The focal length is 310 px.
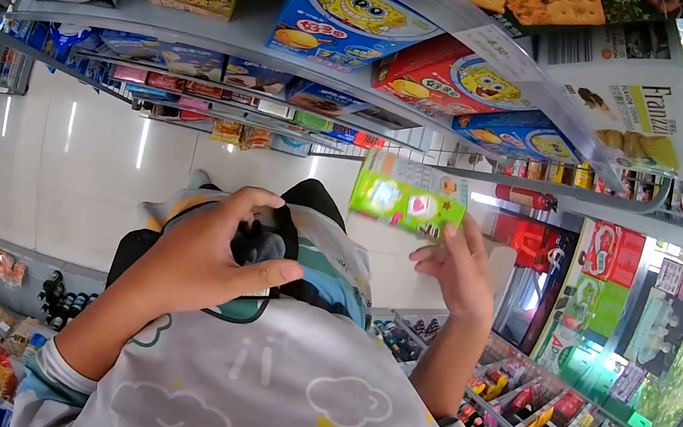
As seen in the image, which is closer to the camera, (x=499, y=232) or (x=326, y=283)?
(x=326, y=283)

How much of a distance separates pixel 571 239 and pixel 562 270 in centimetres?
24.0

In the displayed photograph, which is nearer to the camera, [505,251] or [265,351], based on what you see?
[265,351]

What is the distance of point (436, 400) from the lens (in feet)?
1.162

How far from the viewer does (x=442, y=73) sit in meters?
0.225

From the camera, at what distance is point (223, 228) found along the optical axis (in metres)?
0.240

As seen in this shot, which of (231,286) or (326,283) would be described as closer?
(231,286)

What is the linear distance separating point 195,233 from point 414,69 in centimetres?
23.1

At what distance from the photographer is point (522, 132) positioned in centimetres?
27.7

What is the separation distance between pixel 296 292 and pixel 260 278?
89 millimetres

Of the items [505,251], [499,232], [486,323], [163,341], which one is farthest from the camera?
[499,232]

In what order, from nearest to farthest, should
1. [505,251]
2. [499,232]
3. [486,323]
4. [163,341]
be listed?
[163,341]
[486,323]
[505,251]
[499,232]

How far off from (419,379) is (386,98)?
1.194 feet

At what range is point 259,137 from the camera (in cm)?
110.1

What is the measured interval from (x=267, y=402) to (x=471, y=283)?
25.7cm

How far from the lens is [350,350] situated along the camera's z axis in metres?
0.262

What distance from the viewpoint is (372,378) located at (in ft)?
0.798

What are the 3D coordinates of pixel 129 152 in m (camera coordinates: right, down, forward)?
(-1.693, -0.465, 1.995)

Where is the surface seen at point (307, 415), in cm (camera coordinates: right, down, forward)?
(-2.4, 15.5, 19.8)

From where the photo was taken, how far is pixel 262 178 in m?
1.376

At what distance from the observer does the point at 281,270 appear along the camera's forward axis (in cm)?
22.7

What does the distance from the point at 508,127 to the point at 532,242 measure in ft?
6.888

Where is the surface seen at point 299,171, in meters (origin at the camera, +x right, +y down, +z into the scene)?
(-0.213, -0.213, 1.542)
